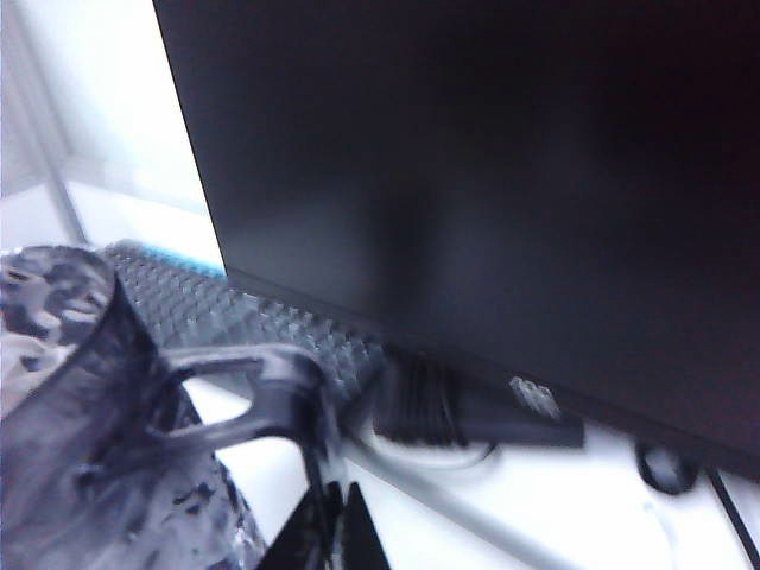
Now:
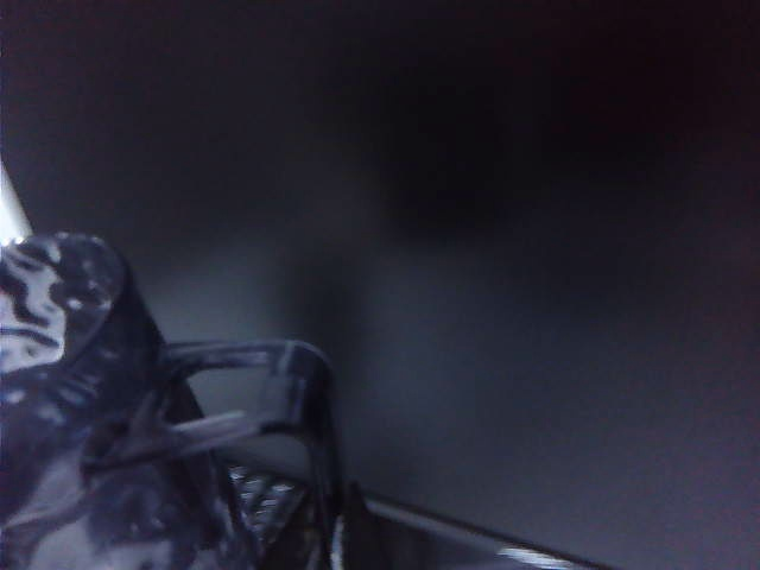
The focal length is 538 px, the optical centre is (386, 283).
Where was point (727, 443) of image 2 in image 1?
[673, 284]
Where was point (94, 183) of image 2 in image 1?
[238, 81]
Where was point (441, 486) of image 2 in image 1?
[462, 338]
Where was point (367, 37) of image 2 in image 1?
out of view
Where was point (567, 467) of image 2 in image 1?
[554, 313]
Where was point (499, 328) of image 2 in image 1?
[504, 186]
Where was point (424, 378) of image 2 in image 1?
[452, 235]
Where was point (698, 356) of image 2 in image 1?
[645, 202]
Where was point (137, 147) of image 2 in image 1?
[268, 50]
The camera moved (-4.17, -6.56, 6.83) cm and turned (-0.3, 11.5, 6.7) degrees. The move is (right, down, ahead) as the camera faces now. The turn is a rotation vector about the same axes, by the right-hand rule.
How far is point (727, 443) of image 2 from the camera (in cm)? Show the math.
Match in image 1: (673, 284)
Lens distortion: small
Without the rotation = (673, 284) rotated by (0.3, -11.5, -6.7) degrees = (545, 256)
Disparity in y = 256 − 443 = -187 px
Pixels from centre = 256 − 283 = -27 px
Depth = (focal length × move down − pixels from centre × move ahead) / disparity = (538 × (-6.56) − (-27) × 6.83) / (-187) = (-3529.28 − (-184.41)) / (-187) = -3344.87 / (-187) = 17.9 cm
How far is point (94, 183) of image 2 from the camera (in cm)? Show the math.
Match in image 1: (238, 81)
Lens distortion: small
Without the rotation = (238, 81) rotated by (0.3, -11.5, -6.7) degrees = (87, 87)
Disparity in y = 87 − 183 = -96 px
Pixels from centre = 87 − 283 = -196 px
Depth = (focal length × move down − pixels from centre × move ahead) / disparity = (538 × (-6.56) − (-196) × 6.83) / (-96) = (-3529.28 − (-1338.68)) / (-96) = -2190.6 / (-96) = 22.8 cm
